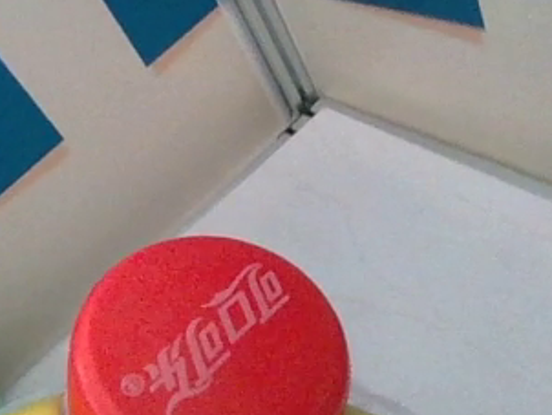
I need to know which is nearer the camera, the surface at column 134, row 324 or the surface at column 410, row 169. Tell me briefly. The surface at column 134, row 324 is closer to the camera.
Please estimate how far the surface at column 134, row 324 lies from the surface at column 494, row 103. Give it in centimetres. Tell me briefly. It's about 55.7 cm.
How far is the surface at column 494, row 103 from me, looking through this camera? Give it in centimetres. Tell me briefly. It's 58.8 cm away.
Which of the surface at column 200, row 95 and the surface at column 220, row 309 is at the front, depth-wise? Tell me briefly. The surface at column 220, row 309, it seems.
